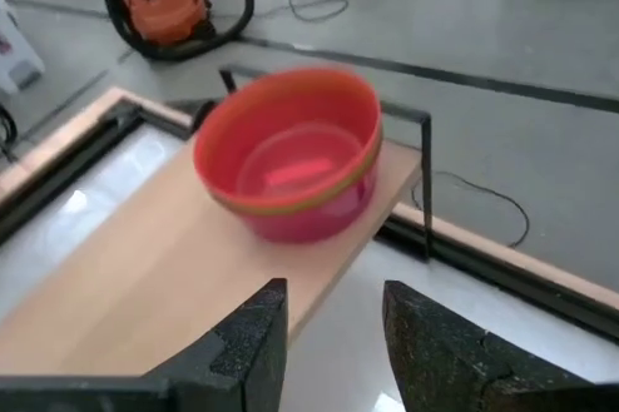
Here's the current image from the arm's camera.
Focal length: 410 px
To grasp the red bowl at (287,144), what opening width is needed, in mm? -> Close to 116 mm.
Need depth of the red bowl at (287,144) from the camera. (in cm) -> That's 30 cm.
